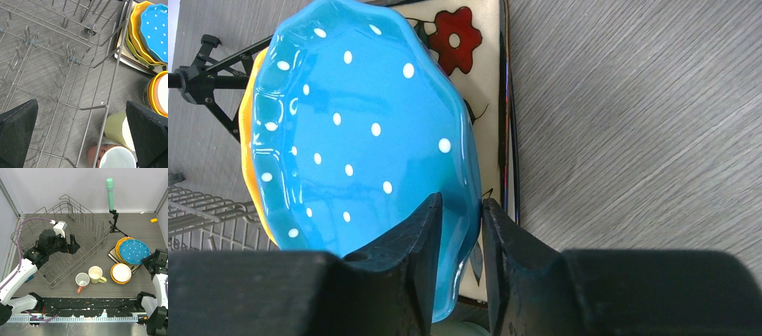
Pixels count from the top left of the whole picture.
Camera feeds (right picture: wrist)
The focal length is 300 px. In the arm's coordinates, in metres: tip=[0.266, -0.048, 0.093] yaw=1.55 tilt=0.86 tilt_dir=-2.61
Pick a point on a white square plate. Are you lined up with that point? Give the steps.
White square plate: pixel (483, 78)
Where the gripper would land if lowered straight down: (460, 203)
Offset right in the picture ≈ -0.013 m (measured parallel to the ground, though from here the point appears right of the landing spot)
Offset up in the picture ≈ 0.065 m
Picture right, in the arm's axes = (cos(yaw), sin(yaw)) = (cos(1.55), sin(1.55)) = (0.021, 1.000)
Picture up, in the arm's axes = (-sin(yaw), cos(yaw)) = (-1.000, 0.021)
Move = offset right · picture right + offset up · picture up = -0.013 · (0.021, 1.000) + 0.065 · (-1.000, 0.021) = (-0.065, -0.012) m
Goal = tip + move = (0.266, -0.048) + (-0.065, -0.012) = (0.201, -0.060) m
Length of the move = √((-0.065)² + (-0.012)²) = 0.066 m
Lined up (within 0.02 m)? 0.066 ≥ 0.02, so no
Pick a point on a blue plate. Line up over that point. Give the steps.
Blue plate: pixel (357, 134)
Where the gripper would land if lowered straight down: (460, 203)
Offset right in the picture ≈ -0.075 m
Offset up in the picture ≈ 0.030 m
Picture right, in the arm's axes = (cos(yaw), sin(yaw)) = (cos(1.55), sin(1.55)) = (0.021, 1.000)
Picture up, in the arm's axes = (-sin(yaw), cos(yaw)) = (-1.000, 0.021)
Move = offset right · picture right + offset up · picture up = -0.075 · (0.021, 1.000) + 0.030 · (-1.000, 0.021) = (-0.032, -0.074) m
Goal = tip + move = (0.266, -0.048) + (-0.032, -0.074) = (0.234, -0.122) m
Length of the move = √((-0.032)² + (-0.074)²) = 0.081 m
Lined up already (within 0.02 m)? 0.081 ≥ 0.02, so no
